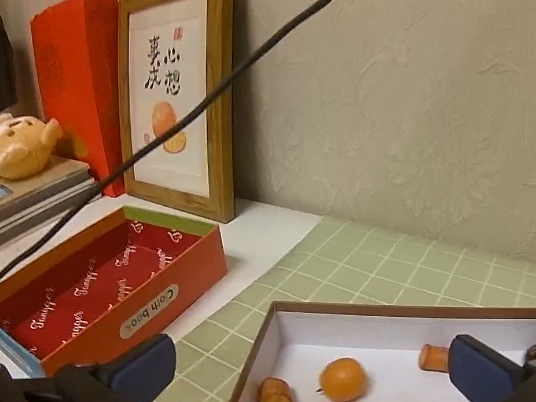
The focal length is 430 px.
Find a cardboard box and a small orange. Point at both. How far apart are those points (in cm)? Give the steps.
Cardboard box: at (107, 289), depth ≈ 44.7 cm
Small orange: at (341, 380), depth ≈ 29.1 cm
Difference across the image ≈ 25.7 cm
Depth difference = 44.7 - 29.1 = 15.6 cm
Straight-line distance = √(difference across the image² + depth difference²) = √(25.7² + 15.6²) = 30.1 cm
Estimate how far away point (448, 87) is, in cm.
42.3
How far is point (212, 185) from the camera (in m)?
0.56
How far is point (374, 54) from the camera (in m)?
0.45
